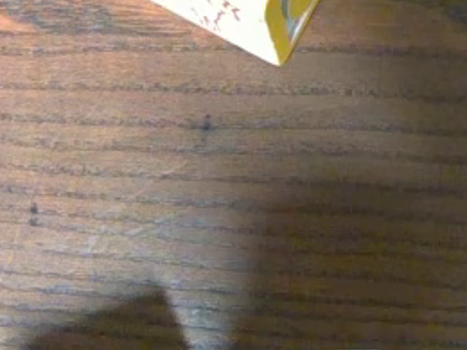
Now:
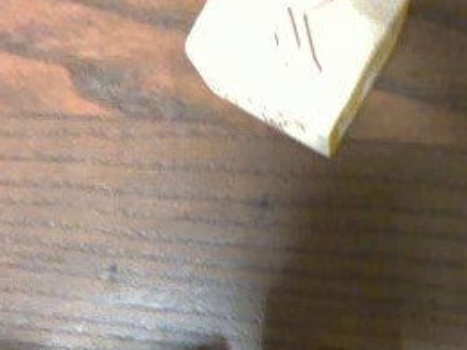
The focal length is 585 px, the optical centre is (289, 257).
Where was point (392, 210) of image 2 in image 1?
[357, 129]
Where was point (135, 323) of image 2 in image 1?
[61, 273]
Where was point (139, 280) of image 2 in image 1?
[64, 223]
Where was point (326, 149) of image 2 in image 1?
[273, 54]
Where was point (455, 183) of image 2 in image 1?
[431, 94]
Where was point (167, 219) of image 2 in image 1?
[94, 150]
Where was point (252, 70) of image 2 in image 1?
out of view
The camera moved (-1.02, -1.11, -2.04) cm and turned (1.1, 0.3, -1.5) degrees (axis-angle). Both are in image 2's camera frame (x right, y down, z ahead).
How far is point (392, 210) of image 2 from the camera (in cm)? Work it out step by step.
Same point in image 1: (357, 129)
Lens distortion: small
With the camera's turn undone = (357, 129) rotated by (-1.1, -0.3, 1.5) degrees = (357, 143)
Disparity in y = 143 − 210 = -67 px
Pixels from centre = 143 − 257 = -114 px
Depth = (focal length × move down − pixels from centre × move ahead) ÷ disparity = (585 × (-1.11) − (-114) × (-2.04)) ÷ (-67) = (-649.35 − 232.56) ÷ (-67) = -881.91 ÷ (-67) = 13.2 cm
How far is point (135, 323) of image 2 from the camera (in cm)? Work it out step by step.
Same point in image 1: (61, 273)
Lens distortion: small
With the camera's turn undone = (61, 273) rotated by (-1.1, -0.3, 1.5) degrees = (57, 278)
Disparity in x = 57 − 135 = -78 px
Pixels from centre = 57 − 289 = -232 px
Depth = (focal length × move right − pixels from centre × move ahead) ÷ disparity = (585 × (-1.02) − (-232) × (-2.04)) ÷ (-78) = (-596.7 − 473.28) ÷ (-78) = -1069.98 ÷ (-78) = 13.7 cm
